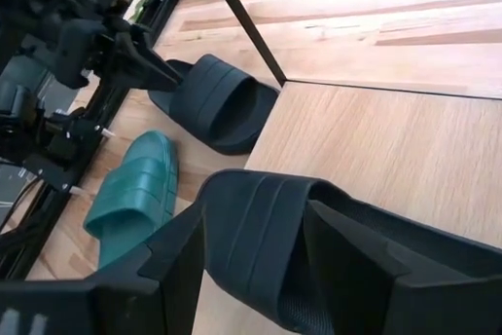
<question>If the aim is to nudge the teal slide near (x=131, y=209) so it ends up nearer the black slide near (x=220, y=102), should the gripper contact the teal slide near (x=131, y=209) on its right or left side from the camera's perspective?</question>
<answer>left</answer>
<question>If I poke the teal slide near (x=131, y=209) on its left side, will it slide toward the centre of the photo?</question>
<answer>yes</answer>
